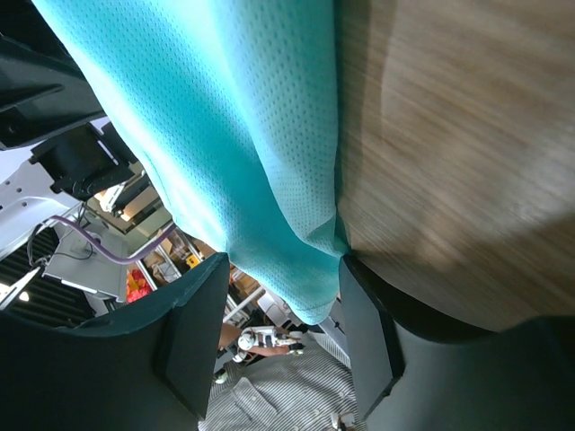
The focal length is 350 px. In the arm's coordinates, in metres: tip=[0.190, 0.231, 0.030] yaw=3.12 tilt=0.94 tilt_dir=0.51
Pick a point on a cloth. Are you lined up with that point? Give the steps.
Cloth: pixel (218, 90)
Spot straight below the gripper: (282, 257)
Offset right in the picture ≈ -0.036 m
Offset up in the picture ≈ 0.068 m
Picture right, in the arm's axes = (cos(yaw), sin(yaw)) = (cos(3.12), sin(3.12)) = (-1.000, 0.022)
Picture up, in the arm's axes = (-sin(yaw), cos(yaw)) = (-0.022, -1.000)
Move = offset right × picture right + offset up × picture up = -0.036 × (-1.000, 0.022) + 0.068 × (-0.022, -1.000) = (0.035, -0.069) m
New position = tip + move = (0.190, 0.231) + (0.035, -0.069) = (0.225, 0.162) m
Length of the move = √(0.035² + (-0.069)²) = 0.077 m
Lined up (within 0.02 m)? 0.077 ≥ 0.02, so no
